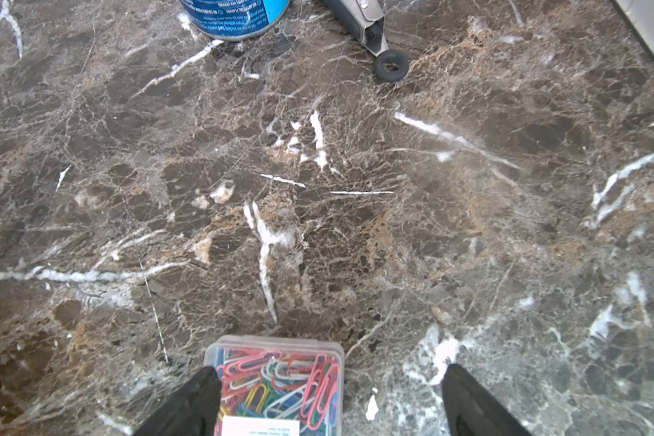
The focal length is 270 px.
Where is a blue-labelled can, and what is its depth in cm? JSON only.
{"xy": [234, 12], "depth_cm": 18.2}
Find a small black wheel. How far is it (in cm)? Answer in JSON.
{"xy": [390, 65], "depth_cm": 18.9}
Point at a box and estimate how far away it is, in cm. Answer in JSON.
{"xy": [277, 429], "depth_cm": 12.3}
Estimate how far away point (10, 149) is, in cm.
18.7
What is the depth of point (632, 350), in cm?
14.9
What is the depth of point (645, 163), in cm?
17.1
